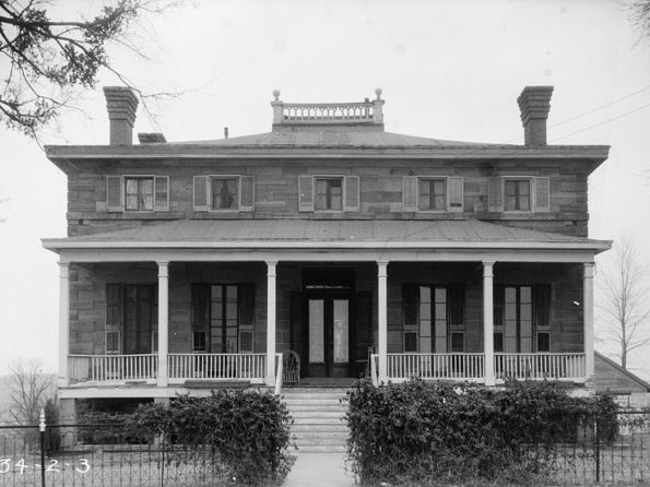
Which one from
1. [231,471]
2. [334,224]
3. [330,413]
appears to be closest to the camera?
[231,471]

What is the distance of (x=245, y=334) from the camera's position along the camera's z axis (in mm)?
22780

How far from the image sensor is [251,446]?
42.1 feet

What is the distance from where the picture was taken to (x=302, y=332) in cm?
2294

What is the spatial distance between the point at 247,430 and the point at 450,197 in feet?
39.7

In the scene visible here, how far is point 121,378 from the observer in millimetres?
20481

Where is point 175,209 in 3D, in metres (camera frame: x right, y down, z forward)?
(-4.01, -0.92, 23.36)

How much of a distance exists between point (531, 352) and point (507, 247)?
12.5ft

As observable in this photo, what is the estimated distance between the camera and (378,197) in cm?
2325

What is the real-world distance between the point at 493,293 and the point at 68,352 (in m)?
10.7

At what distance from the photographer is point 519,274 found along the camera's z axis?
2274cm

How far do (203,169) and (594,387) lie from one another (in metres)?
11.3

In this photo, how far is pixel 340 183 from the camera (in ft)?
76.8

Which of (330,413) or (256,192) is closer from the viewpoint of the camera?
(330,413)

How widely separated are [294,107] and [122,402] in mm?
10253

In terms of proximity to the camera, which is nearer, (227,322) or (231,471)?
(231,471)

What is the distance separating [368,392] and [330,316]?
10033 millimetres

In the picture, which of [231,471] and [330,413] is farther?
[330,413]

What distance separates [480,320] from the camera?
74.2 feet

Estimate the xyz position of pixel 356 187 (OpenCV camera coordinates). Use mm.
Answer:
(846, -1502, 23266)

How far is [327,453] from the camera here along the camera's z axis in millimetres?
17203

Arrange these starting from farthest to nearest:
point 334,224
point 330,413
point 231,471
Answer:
point 334,224 → point 330,413 → point 231,471

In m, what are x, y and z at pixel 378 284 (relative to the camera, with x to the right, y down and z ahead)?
(1.29, 0.99, 21.08)
